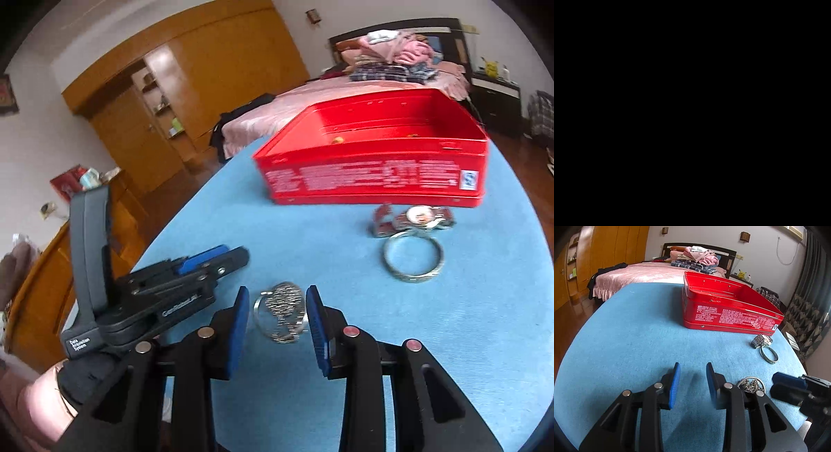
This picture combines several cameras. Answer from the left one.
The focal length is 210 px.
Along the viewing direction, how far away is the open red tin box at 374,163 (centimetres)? 16.3 cm
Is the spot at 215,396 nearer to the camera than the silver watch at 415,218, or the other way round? the spot at 215,396
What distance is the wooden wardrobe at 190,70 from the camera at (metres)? 2.177 m
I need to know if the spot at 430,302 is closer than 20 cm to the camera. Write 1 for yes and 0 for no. 1
